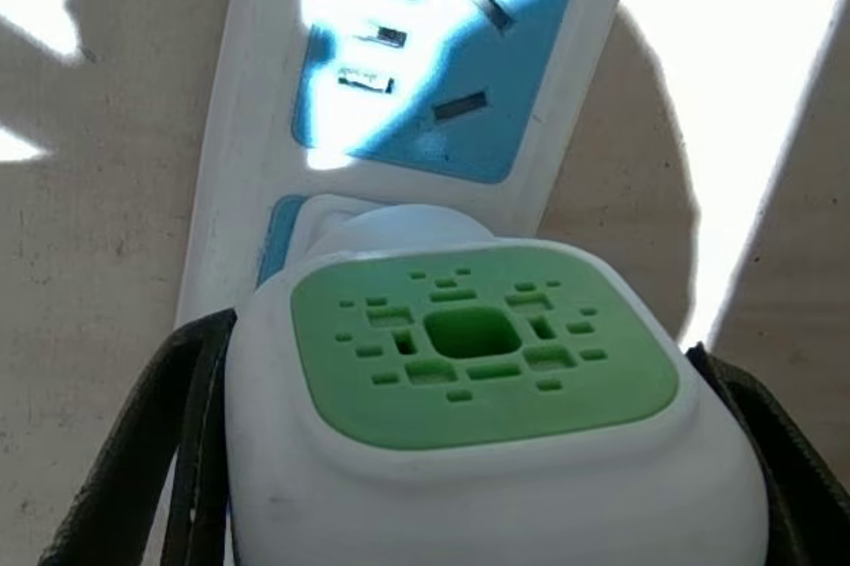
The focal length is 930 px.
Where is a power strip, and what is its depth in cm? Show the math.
Position in the image: (419, 16)
Endpoints: (213, 84), (567, 141)
Apparent size = sqrt((567 - 213)**2 + (141 - 84)**2) = 359 px
Physical size ~ 6.5 cm
Depth = focal length * physical size / apparent size = 930 * 6.5 / 359 = 16.8 cm
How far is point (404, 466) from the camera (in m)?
0.080
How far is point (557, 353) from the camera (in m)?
0.092
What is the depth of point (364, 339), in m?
0.092
